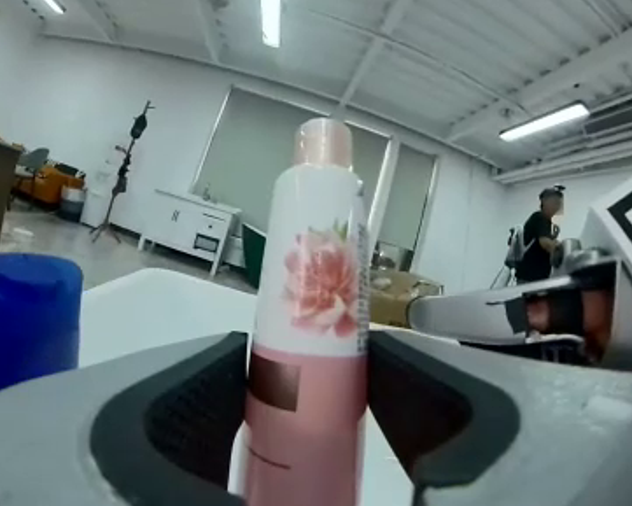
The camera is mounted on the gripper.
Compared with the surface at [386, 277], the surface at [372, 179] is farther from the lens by 108 cm.
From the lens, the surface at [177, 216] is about 286 cm away.
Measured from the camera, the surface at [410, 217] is 404 cm away.
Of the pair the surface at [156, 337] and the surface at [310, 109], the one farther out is the surface at [310, 109].
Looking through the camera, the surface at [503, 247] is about 425 cm away.
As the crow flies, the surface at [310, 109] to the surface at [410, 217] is 230 cm.
